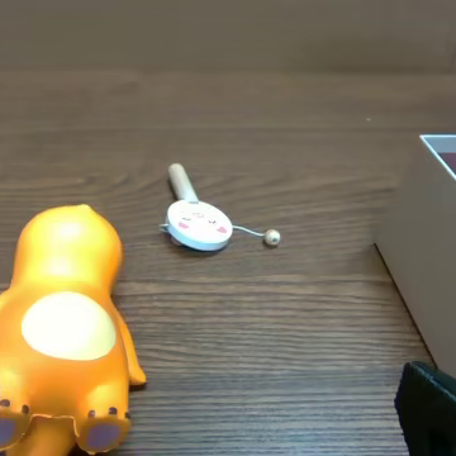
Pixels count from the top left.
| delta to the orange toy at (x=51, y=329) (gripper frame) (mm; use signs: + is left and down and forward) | (60, 38, 60) |
